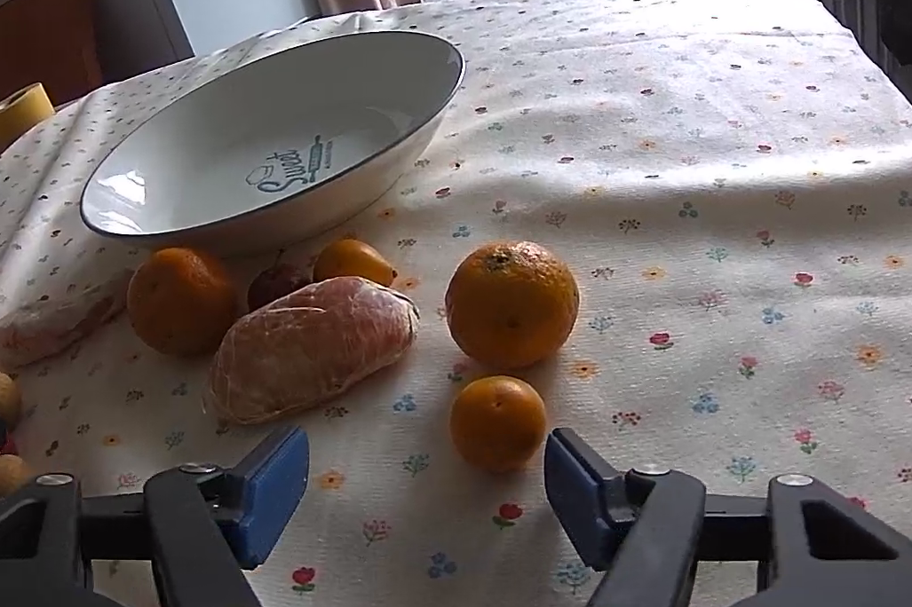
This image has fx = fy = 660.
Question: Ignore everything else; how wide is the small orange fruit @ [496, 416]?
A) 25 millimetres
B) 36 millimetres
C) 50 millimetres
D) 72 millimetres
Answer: A

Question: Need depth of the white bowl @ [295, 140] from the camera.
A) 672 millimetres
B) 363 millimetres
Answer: B

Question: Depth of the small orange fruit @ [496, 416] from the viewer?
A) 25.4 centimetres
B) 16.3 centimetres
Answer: B

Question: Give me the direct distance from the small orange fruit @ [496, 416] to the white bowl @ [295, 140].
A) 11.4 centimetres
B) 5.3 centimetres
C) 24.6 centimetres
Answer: C

